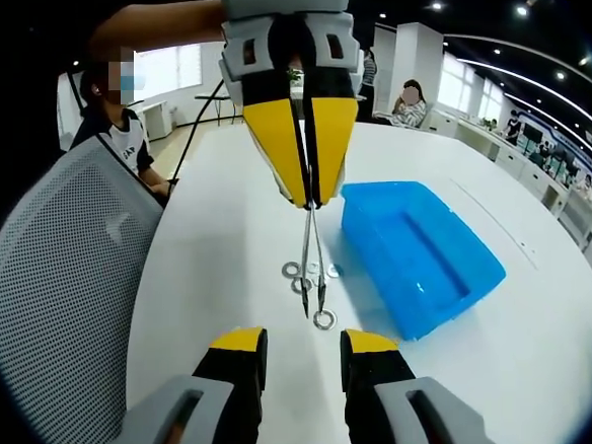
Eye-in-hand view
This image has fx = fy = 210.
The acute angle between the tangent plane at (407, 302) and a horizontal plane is 87 deg.
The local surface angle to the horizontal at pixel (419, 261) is 1 deg.
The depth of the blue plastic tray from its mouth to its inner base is 50 millimetres.
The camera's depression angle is 39 deg.
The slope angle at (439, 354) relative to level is 0 deg.
